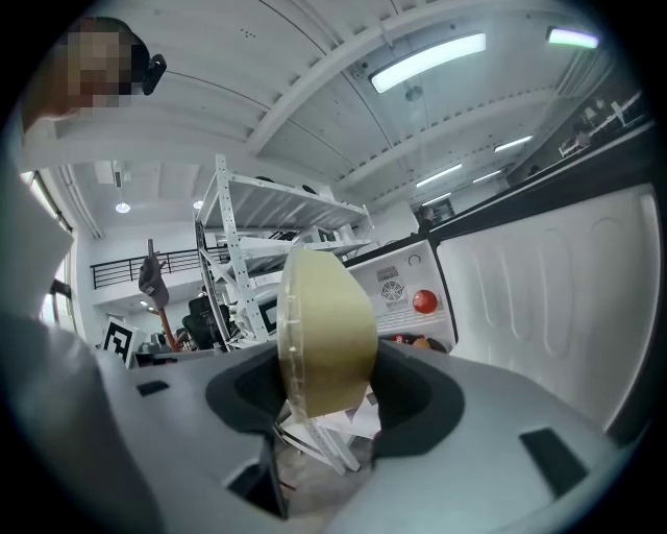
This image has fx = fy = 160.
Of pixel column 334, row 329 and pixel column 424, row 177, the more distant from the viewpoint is pixel column 424, row 177.
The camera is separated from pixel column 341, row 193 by 120 inches.
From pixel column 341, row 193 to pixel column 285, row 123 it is 73 inches.
